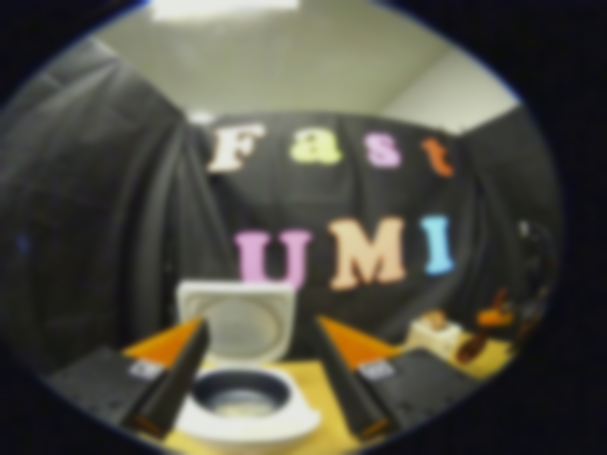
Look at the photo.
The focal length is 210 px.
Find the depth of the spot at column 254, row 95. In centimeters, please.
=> about 154.3 centimetres
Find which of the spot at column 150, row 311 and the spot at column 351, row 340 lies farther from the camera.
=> the spot at column 150, row 311
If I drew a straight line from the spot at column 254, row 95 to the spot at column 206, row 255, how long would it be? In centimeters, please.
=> about 180.4 centimetres
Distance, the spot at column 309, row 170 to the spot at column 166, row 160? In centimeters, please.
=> about 64.1 centimetres
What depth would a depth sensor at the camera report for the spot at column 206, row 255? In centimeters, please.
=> about 73.4 centimetres
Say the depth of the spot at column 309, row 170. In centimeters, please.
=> about 80.5 centimetres
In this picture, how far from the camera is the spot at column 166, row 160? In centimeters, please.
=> about 70.7 centimetres
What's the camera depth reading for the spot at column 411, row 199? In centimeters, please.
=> about 76.7 centimetres
